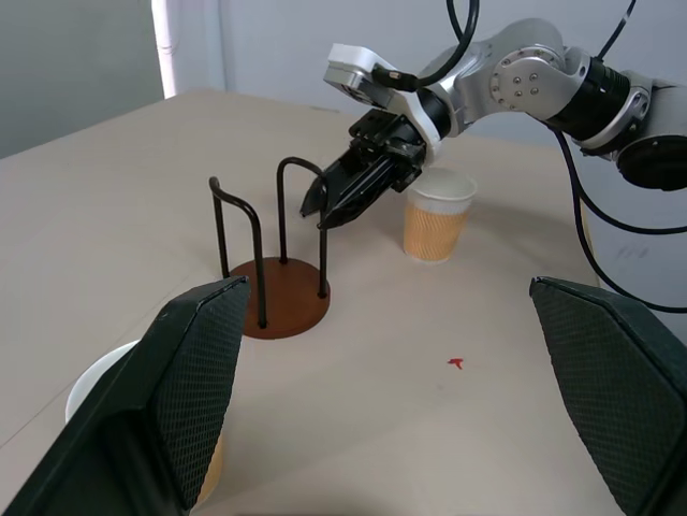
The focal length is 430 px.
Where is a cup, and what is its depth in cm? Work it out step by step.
Pixel: (440, 198)
Endpoints: (406, 205), (464, 225)
Size in pixels = √((464 - 406)² + (225 - 205)²) = 61 px
True size ≈ 6.1 cm
Depth = focal length · true size / size in pixels = 430 · 6.1 / 61 = 43.0 cm
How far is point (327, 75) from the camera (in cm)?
31.2
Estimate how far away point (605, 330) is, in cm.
7.4
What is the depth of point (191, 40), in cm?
96.2
